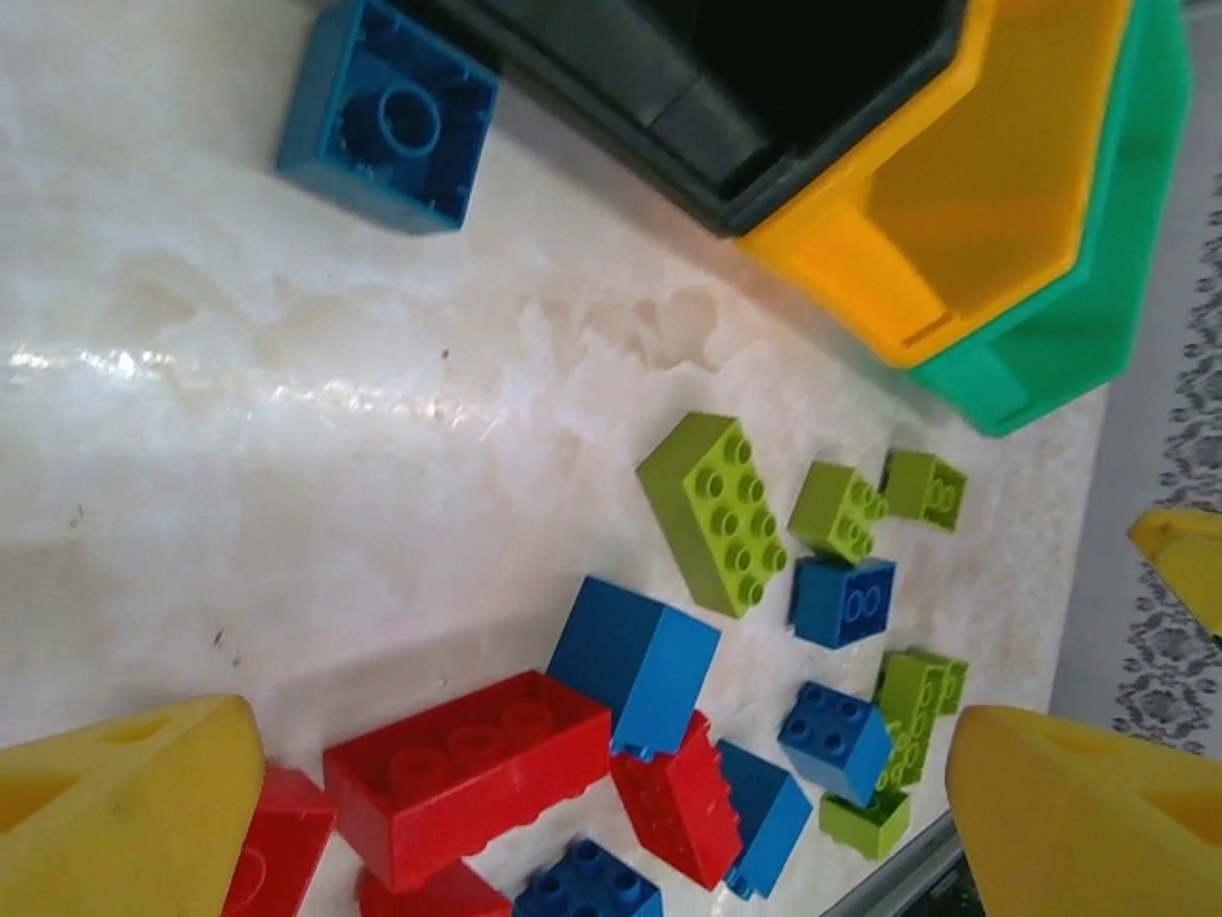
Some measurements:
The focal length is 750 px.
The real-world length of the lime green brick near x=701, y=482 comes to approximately 2.6 inches.
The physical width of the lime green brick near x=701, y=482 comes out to 1.4 inches.
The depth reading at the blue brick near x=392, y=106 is 5.7 inches.
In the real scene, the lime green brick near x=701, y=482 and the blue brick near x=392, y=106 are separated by 5.1 inches, point to point.
